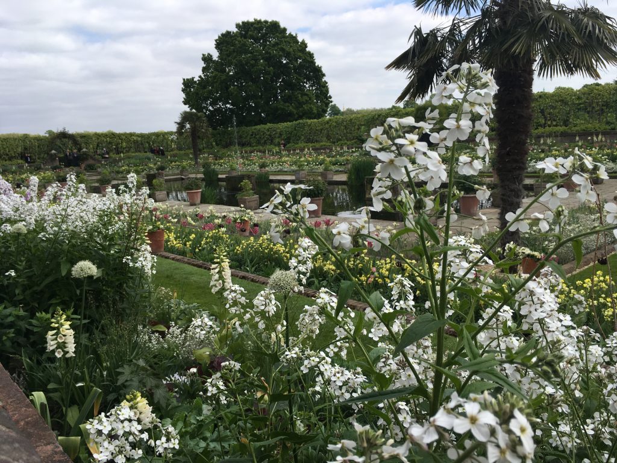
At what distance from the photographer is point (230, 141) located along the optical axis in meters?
40.9

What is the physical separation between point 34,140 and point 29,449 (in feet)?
135

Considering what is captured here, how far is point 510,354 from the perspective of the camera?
1067 mm

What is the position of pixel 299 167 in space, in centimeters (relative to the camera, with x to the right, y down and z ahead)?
(-36, -259, 1912)

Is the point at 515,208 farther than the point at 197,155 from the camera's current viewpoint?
No

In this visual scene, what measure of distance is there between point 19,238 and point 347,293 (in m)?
3.56

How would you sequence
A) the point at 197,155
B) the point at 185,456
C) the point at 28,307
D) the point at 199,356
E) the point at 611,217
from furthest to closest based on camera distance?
the point at 197,155
the point at 28,307
the point at 199,356
the point at 185,456
the point at 611,217

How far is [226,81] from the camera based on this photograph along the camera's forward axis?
4088 cm

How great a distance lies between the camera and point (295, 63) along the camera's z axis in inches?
1609

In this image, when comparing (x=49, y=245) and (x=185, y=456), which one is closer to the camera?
(x=185, y=456)

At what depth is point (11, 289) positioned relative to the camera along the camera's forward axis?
140 inches

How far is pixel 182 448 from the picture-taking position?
2184 mm

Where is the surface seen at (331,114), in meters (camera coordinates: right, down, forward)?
(2.93, -14.71, 59.22)

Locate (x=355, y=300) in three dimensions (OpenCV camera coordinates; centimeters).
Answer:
(46, 67, 459)

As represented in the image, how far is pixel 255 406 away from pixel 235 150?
3539cm

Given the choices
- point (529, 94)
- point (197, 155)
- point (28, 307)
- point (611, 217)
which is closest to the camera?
point (611, 217)

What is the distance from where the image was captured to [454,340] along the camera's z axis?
3727 millimetres

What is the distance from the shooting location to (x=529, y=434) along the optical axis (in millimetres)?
694

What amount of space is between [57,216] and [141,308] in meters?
1.15

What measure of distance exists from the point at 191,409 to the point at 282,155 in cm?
2653

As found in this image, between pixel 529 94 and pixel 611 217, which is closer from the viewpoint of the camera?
pixel 611 217

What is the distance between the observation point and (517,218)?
1.33 m

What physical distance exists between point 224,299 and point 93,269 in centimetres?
82
